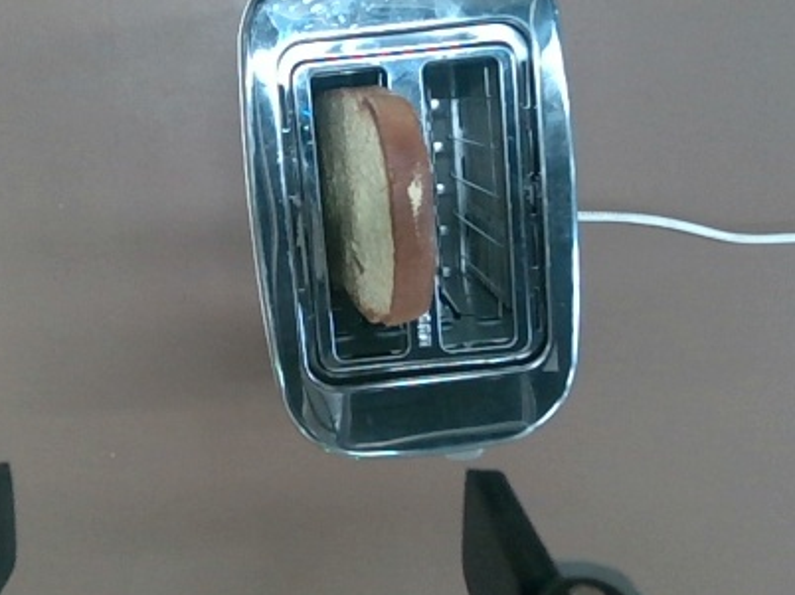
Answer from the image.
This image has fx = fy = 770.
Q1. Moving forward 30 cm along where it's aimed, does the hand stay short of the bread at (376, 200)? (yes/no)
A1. No.

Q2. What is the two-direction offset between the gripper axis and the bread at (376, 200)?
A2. Right 1.8 in, up 1.7 in.

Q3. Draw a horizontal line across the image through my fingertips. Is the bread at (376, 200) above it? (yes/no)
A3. Yes.

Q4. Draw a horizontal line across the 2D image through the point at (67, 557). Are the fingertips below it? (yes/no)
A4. No.

